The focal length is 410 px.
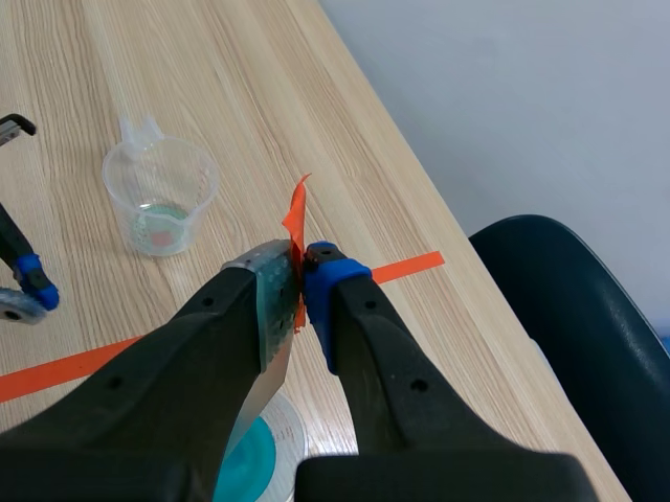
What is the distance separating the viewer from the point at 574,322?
527 millimetres

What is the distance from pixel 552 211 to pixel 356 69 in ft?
2.567

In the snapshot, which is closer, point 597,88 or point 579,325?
point 579,325

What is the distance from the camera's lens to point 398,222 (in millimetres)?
544

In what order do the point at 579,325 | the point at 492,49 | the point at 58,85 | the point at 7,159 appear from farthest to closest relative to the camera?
the point at 492,49
the point at 579,325
the point at 58,85
the point at 7,159

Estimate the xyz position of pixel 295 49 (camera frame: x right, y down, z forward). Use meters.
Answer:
(-0.074, -0.321, 0.656)

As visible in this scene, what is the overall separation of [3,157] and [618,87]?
1064 mm

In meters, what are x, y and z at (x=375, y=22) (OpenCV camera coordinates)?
(0.070, -0.468, 0.839)

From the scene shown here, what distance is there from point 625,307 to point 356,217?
36.1 centimetres

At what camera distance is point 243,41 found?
24.40 inches

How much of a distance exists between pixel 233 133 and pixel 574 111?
0.795 meters

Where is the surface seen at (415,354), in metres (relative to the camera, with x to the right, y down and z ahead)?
(0.013, 0.019, 0.074)

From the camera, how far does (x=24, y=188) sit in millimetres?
389

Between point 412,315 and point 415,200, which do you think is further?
point 415,200

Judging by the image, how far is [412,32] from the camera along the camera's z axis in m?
0.845

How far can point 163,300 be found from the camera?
382 mm

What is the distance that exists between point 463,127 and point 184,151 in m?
0.795

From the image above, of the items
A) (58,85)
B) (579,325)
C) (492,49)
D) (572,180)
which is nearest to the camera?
(58,85)

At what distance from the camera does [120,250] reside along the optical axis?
1.284 feet

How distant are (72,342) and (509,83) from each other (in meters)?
0.927

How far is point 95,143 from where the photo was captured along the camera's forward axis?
44.1cm

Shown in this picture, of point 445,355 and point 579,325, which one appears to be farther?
point 579,325

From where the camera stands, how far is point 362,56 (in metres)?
0.901
